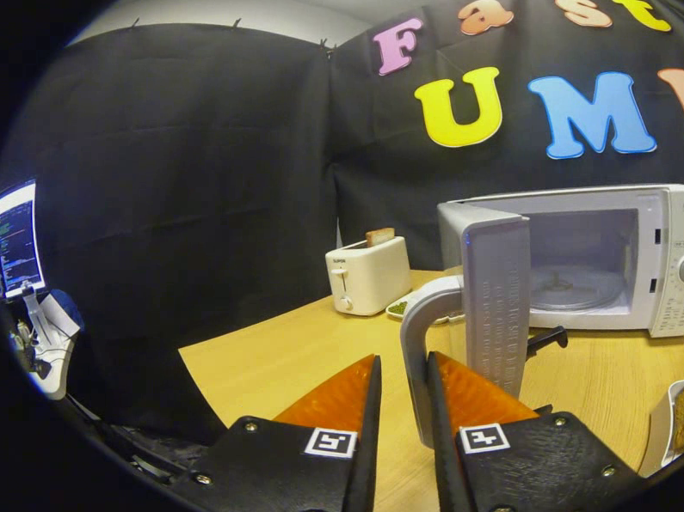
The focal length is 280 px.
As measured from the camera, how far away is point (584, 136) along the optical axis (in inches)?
18.13

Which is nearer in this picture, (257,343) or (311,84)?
(257,343)

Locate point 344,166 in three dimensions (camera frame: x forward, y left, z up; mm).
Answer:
(1117, 1, 425)

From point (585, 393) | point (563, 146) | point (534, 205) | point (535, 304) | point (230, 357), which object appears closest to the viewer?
point (585, 393)

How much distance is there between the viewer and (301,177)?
106.8 centimetres

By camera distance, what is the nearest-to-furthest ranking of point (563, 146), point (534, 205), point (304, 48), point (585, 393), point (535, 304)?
point (585, 393), point (534, 205), point (535, 304), point (563, 146), point (304, 48)

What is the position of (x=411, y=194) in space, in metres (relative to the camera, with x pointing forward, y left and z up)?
(0.931, -0.236, 0.245)

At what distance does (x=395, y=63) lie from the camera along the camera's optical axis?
84.3cm

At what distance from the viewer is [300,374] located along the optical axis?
0.388 meters

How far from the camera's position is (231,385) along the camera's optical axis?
36.2cm

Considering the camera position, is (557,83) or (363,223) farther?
(363,223)

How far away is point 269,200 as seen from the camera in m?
0.997

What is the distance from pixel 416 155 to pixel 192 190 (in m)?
0.771

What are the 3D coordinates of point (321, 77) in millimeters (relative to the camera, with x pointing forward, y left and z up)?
(1058, 149, 933)

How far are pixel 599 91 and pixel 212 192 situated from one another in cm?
123.3

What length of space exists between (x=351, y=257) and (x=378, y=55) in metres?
1.012

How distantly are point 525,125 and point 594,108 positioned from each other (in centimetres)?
22.4

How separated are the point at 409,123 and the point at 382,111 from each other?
14.4cm

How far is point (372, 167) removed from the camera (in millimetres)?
1020

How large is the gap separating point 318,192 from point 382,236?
552mm

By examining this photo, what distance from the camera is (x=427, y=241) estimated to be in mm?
926

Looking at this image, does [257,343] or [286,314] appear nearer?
[257,343]

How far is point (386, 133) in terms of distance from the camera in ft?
3.097
